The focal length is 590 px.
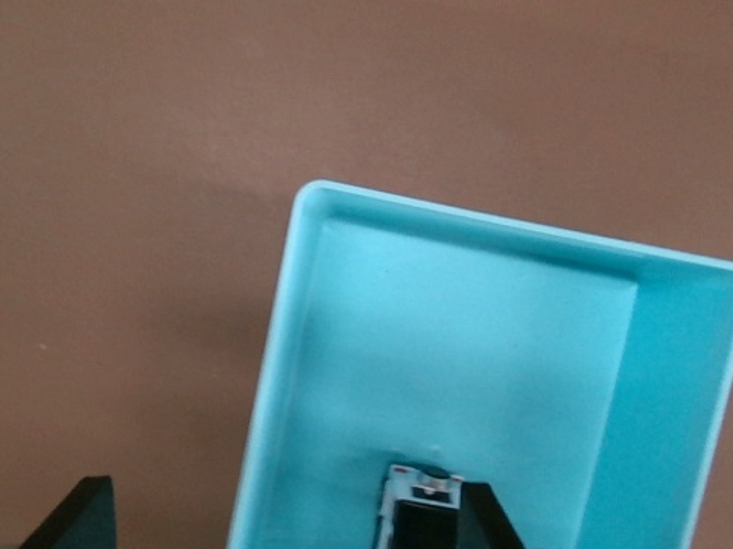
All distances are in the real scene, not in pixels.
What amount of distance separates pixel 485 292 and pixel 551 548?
0.19 metres

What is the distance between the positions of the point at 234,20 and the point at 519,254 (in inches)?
9.85

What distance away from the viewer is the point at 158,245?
0.40 meters

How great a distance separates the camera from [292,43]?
39.7 cm

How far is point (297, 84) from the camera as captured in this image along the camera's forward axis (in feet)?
1.31

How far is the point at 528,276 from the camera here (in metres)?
0.41

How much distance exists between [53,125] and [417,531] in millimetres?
364

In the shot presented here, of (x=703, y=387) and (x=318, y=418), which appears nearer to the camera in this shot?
(x=703, y=387)

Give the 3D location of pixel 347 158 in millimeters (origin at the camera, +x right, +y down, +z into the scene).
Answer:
(-13, -79, 403)

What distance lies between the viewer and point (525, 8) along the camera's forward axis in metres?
0.40

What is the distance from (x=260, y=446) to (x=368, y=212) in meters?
0.15

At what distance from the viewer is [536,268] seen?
0.41 m

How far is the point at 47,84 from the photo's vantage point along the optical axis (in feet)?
1.29

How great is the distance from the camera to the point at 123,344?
40.5cm

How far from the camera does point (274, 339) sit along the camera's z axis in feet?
1.01

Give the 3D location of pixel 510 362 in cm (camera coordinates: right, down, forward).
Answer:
(9.9, 6.1, 41.3)

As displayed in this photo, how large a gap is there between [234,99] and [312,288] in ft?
0.46

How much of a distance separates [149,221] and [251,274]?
0.263 feet

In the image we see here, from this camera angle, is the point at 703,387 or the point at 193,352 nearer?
the point at 703,387

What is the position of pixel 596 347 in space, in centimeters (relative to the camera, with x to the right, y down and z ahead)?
(15.8, 5.1, 41.4)
